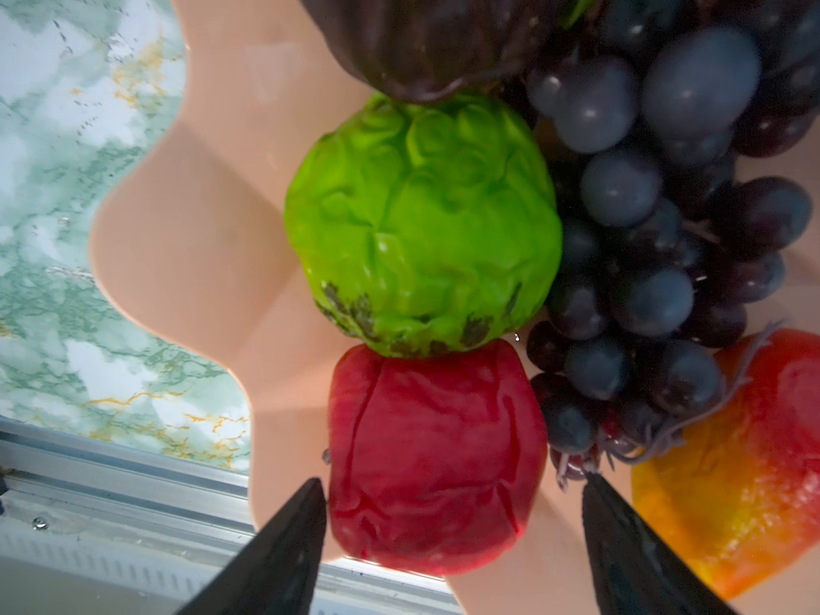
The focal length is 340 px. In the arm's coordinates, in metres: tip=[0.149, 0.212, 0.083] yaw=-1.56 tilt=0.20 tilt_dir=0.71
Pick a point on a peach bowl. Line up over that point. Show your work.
Peach bowl: at (188, 240)
Spot straight below the gripper: (448, 494)
Error right in the image: about -0.079 m
Error up in the image: about 0.061 m
Image right, in the arm's axes = (cos(yaw), sin(yaw)) = (cos(-1.56), sin(-1.56)) = (0.011, -1.000)
Image up, in the arm's axes = (-sin(yaw), cos(yaw)) = (1.000, 0.011)
Move = error right * image right + error up * image up = -0.079 * (0.011, -1.000) + 0.061 * (1.000, 0.011) = (0.060, 0.080) m
Target = tip + move = (0.149, 0.212) + (0.060, 0.080) = (0.209, 0.292) m
Distance to move = sqrt(0.060^2 + 0.080^2) = 0.100 m
Lined up already (within 0.02 m)? 0.100 >= 0.02, so no
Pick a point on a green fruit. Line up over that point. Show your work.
Green fruit: at (423, 223)
Spot straight below the gripper: (448, 494)
Error right in the image: about -0.004 m
Error up in the image: about 0.069 m
Image right, in the arm's axes = (cos(yaw), sin(yaw)) = (cos(-1.56), sin(-1.56)) = (0.011, -1.000)
Image up, in the arm's axes = (-sin(yaw), cos(yaw)) = (1.000, 0.011)
Move = error right * image right + error up * image up = -0.004 * (0.011, -1.000) + 0.069 * (1.000, 0.011) = (0.069, 0.005) m
Target = tip + move = (0.149, 0.212) + (0.069, 0.005) = (0.218, 0.217) m
Distance to move = sqrt(0.069^2 + 0.005^2) = 0.069 m
Lined up already (within 0.02 m)? 0.069 >= 0.02, so no
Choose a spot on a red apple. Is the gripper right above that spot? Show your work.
Red apple: at (433, 457)
Spot straight below the gripper: (448, 494)
Error right in the image: about -0.003 m
Error up in the image: about 0.019 m
Image right, in the arm's axes = (cos(yaw), sin(yaw)) = (cos(-1.56), sin(-1.56)) = (0.011, -1.000)
Image up, in the arm's axes = (-sin(yaw), cos(yaw)) = (1.000, 0.011)
Move = error right * image right + error up * image up = -0.003 * (0.011, -1.000) + 0.019 * (1.000, 0.011) = (0.019, 0.003) m
Target = tip + move = (0.149, 0.212) + (0.019, 0.003) = (0.168, 0.215) m
Distance to move = sqrt(0.019^2 + 0.003^2) = 0.019 m
Lined up (within 0.02 m)? 0.019 < 0.02, so yes
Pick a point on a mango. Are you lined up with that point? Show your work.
Mango: at (795, 452)
Spot straight below the gripper: (448, 494)
Error right in the image: about 0.085 m
Error up in the image: about 0.018 m
Image right, in the arm's axes = (cos(yaw), sin(yaw)) = (cos(-1.56), sin(-1.56)) = (0.011, -1.000)
Image up, in the arm's axes = (-sin(yaw), cos(yaw)) = (1.000, 0.011)
Move = error right * image right + error up * image up = 0.085 * (0.011, -1.000) + 0.018 * (1.000, 0.011) = (0.019, -0.085) m
Target = tip + move = (0.149, 0.212) + (0.019, -0.085) = (0.168, 0.127) m
Distance to move = sqrt(0.019^2 + (-0.085)^2) = 0.087 m
Lined up (within 0.02 m)? 0.087 >= 0.02, so no
